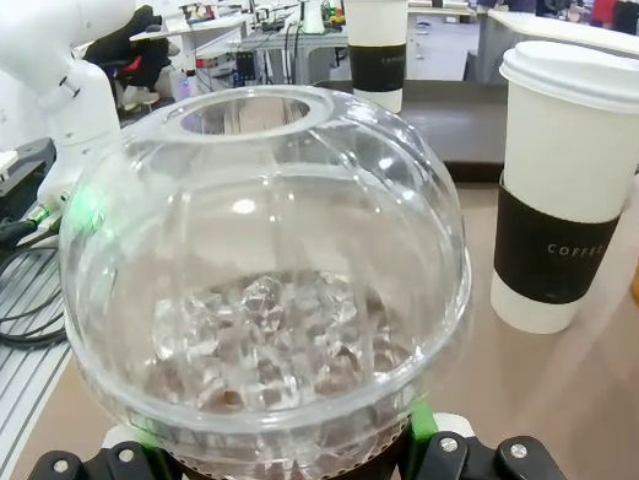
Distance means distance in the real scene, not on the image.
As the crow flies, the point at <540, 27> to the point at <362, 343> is 1892 millimeters.
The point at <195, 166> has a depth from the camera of 88 millimeters.
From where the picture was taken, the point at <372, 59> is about 515 millimeters away.
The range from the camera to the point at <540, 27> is 1504 millimeters.
